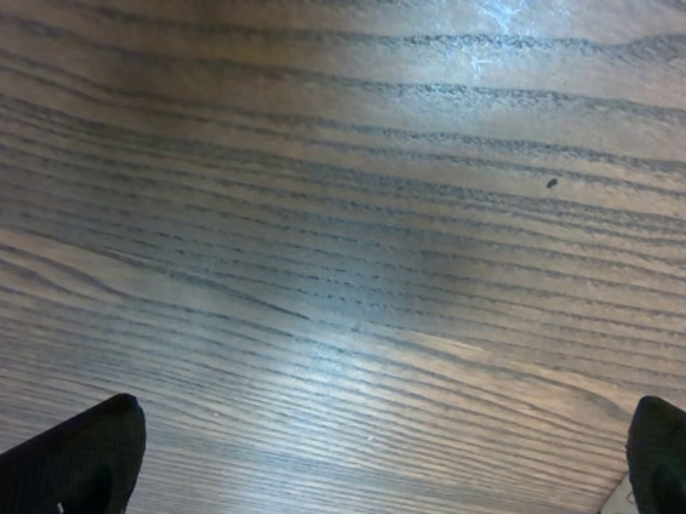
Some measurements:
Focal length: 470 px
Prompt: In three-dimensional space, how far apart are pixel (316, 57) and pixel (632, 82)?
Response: 4 inches

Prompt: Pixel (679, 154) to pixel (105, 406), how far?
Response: 7 inches

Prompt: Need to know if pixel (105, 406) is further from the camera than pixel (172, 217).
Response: no

